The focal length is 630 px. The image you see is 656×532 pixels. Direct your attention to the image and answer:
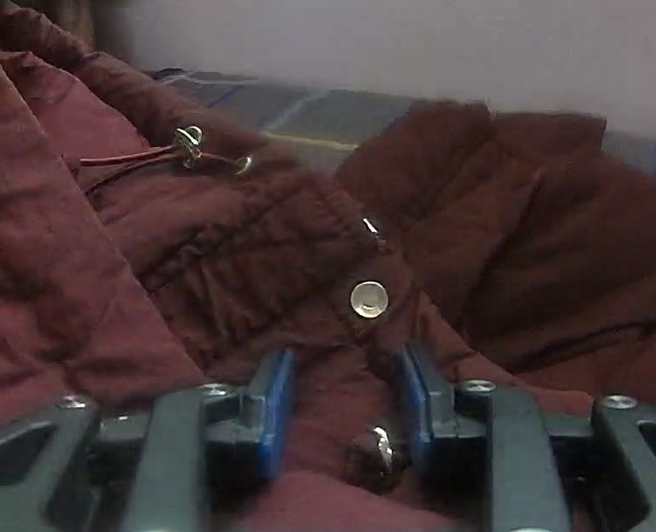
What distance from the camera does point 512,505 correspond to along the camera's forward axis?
0.064m

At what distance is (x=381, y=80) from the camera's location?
0.542 m

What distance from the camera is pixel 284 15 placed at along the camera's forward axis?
0.574m

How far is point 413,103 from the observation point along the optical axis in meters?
0.527

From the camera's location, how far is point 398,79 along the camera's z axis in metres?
0.530

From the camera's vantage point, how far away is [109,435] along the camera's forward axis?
0.085 m

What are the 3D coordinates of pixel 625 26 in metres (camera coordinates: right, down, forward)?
(0.212, -0.165, 0.389)

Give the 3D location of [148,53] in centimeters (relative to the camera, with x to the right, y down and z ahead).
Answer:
(-22.1, -25.8, 72.2)

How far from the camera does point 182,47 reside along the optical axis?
0.681 m

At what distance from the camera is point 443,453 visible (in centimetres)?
9.5

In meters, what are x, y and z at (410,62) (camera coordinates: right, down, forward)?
(0.071, -0.172, 0.515)

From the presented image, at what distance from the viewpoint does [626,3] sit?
0.379m
